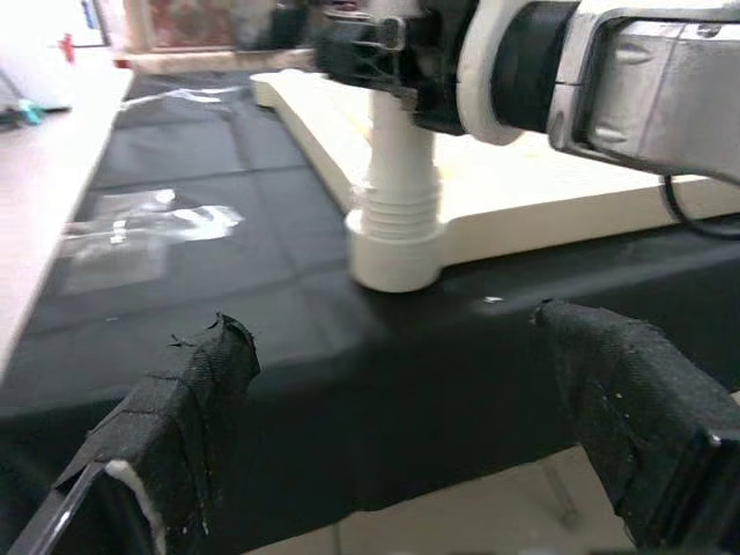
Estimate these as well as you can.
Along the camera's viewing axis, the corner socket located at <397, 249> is 283mm out.
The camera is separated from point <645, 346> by 75mm.
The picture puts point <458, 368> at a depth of 275mm.
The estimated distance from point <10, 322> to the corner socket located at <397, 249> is 234mm.
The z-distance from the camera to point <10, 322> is 279mm.
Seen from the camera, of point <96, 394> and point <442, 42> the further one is point <96, 394>.
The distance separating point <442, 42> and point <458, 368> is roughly 173mm.
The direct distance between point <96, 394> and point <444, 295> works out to 198mm.
